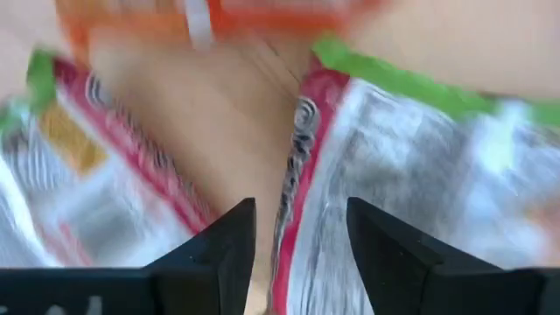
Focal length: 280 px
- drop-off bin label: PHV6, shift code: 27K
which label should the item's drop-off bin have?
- PHV6
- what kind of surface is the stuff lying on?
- It's lying on a plain light-brown or tan surface.
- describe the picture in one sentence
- A blurry wrist-camera view shows dark gripper fingers over shiny packets with green and dark pink edges, with something orange-red at the top.
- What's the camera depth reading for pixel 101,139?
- 115 mm
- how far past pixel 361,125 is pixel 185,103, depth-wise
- 27 mm
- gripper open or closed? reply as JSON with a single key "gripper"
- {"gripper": "open"}
